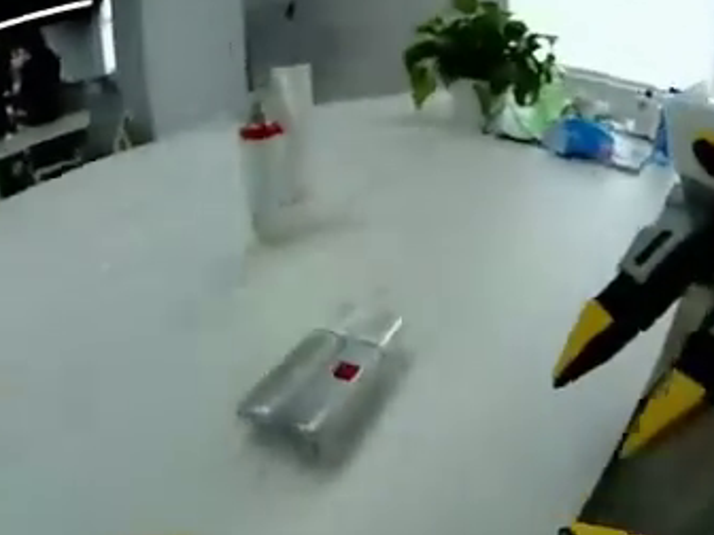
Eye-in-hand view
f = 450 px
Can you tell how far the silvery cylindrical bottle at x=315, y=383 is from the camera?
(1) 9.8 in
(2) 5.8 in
1
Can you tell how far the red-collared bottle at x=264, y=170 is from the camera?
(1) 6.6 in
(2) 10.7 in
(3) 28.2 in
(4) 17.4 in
4
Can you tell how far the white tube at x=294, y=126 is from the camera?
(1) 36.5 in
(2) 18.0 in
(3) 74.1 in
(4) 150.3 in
2
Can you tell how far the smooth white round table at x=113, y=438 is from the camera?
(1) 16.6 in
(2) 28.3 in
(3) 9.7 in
3
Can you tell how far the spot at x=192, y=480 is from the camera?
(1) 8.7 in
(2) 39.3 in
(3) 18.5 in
1
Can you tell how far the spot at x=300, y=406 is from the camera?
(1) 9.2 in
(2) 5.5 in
1
